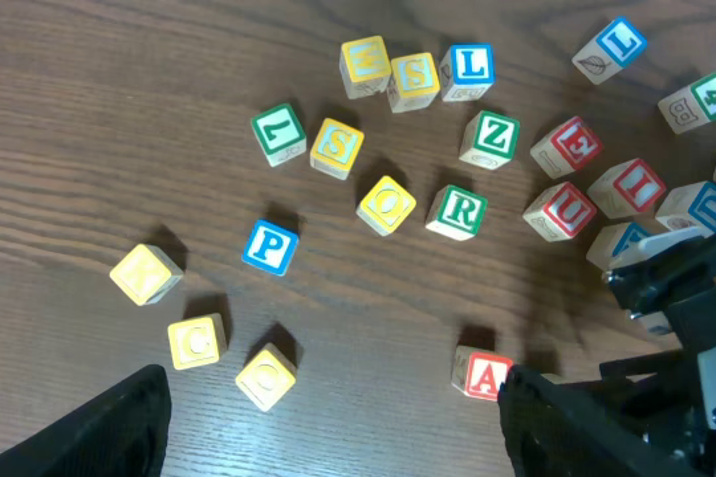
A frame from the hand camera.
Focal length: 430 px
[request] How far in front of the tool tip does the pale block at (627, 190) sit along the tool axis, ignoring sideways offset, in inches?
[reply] 8.6 in in the pointing direction.
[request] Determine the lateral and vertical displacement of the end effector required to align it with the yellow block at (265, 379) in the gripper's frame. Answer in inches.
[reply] Shift 1.7 in to the left and 5.3 in down.
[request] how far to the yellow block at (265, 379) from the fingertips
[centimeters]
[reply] 20.1 cm, roughly.
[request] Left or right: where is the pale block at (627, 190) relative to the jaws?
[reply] Right.
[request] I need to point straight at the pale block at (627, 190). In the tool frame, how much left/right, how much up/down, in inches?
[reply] In the gripper's own frame, pointing the fingers straight at the pale block at (627, 190) calls for a shift of 8.3 in to the right and 1.2 in down.
